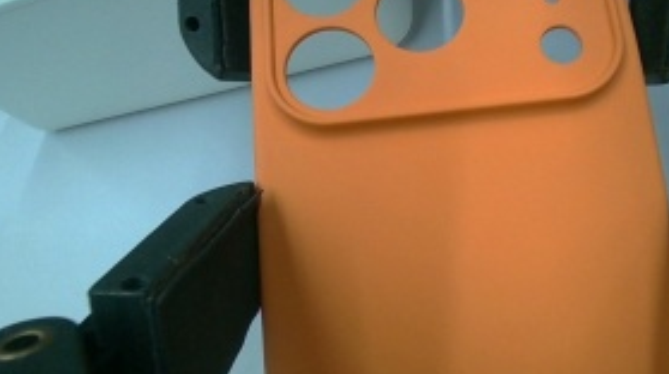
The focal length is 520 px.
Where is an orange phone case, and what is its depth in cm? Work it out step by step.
Pixel: (480, 332)
Endpoints: (264, 202), (662, 181)
Size in pixels = √((662 - 264)² + (202 - 181)²) = 399 px
True size ≈ 6.6 cm
Distance = focal length × true size / size in pixels = 520 × 6.6 / 399 = 8.6 cm
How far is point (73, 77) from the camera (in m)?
0.287
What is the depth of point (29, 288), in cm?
28.1
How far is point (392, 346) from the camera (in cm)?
8.2
